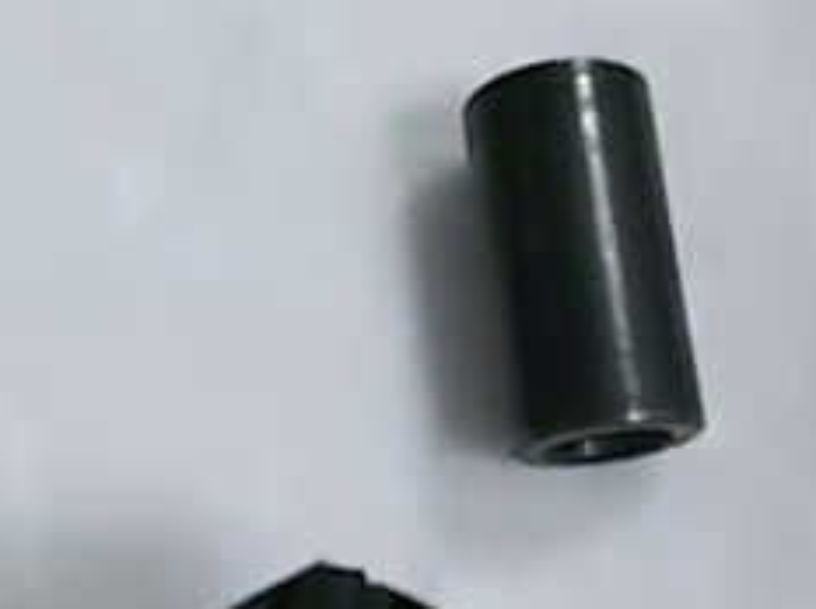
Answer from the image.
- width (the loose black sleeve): 17 mm
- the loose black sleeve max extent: 40 mm
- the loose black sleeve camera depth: 149 mm
